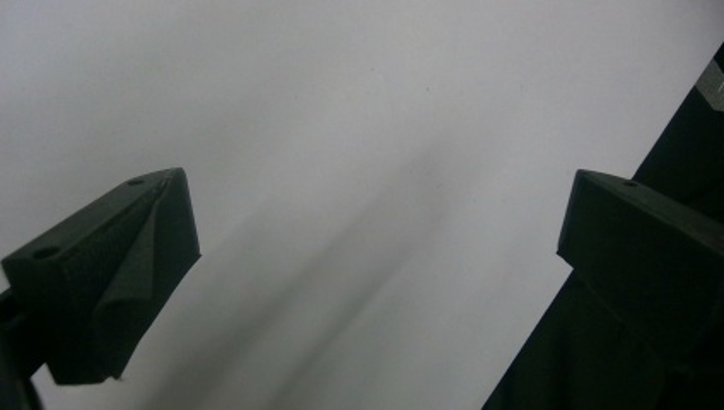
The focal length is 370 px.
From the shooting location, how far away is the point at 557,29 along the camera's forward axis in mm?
333
